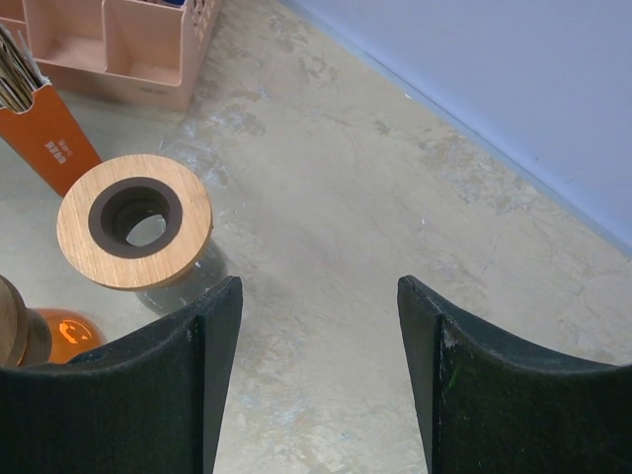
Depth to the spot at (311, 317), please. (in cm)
39.8 cm

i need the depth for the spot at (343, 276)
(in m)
0.419 m

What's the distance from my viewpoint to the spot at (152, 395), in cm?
7.2 cm

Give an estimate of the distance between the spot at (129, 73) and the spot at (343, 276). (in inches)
14.2 in

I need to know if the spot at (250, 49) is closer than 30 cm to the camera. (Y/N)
N

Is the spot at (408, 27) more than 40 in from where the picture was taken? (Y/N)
N

